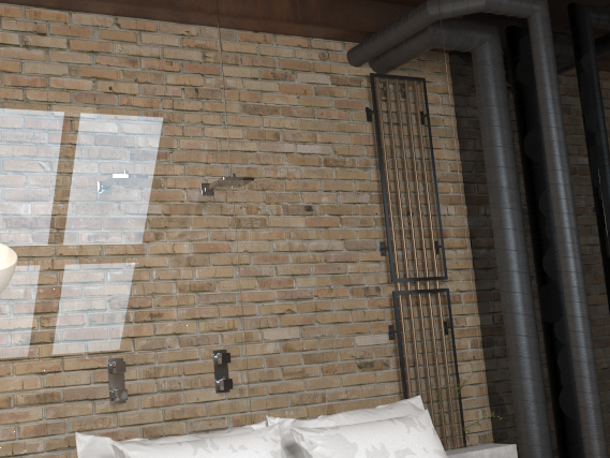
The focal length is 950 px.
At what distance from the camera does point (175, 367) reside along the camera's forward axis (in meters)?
4.33

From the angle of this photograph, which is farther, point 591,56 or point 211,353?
point 591,56

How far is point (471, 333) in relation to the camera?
5.18 meters

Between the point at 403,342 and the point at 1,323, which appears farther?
the point at 403,342

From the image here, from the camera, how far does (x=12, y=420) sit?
395 cm

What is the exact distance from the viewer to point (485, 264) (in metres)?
6.51

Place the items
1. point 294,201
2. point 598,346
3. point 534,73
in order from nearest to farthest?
point 294,201
point 598,346
point 534,73

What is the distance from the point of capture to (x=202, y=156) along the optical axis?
4.58m

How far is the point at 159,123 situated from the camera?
450 cm

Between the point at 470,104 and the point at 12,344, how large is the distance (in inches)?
149

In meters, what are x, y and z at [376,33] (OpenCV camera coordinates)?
(0.40, -1.07, 5.22)

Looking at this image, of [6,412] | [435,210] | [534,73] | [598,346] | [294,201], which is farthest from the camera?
[534,73]

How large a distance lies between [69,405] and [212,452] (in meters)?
0.72

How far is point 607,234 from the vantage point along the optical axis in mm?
5536

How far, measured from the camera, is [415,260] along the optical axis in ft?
16.7

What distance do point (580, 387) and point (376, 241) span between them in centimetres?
153

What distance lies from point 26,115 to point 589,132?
3.27 metres

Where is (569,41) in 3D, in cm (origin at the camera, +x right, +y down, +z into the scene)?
(163, -115, 579)

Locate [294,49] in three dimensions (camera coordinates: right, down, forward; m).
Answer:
(-0.05, -0.93, 4.94)

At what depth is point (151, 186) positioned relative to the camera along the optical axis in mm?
4427

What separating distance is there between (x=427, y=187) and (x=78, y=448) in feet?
7.75

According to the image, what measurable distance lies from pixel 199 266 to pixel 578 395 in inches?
94.6

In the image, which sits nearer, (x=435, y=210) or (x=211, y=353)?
(x=211, y=353)
